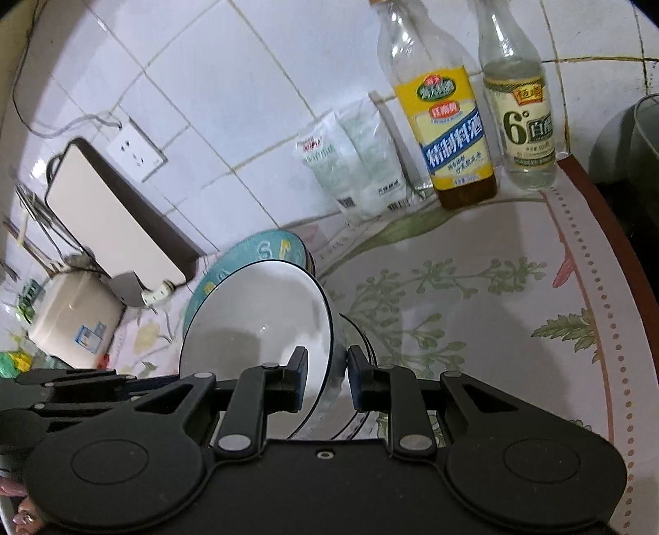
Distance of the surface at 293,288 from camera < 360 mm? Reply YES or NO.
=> YES
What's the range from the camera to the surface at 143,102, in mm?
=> approx. 316 mm
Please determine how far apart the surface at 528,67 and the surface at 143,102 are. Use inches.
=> approx. 18.2 in
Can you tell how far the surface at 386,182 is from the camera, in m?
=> approx. 0.339 m
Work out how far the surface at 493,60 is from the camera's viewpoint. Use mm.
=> approx. 196 mm
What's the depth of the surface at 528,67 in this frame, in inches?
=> approx. 7.0 in
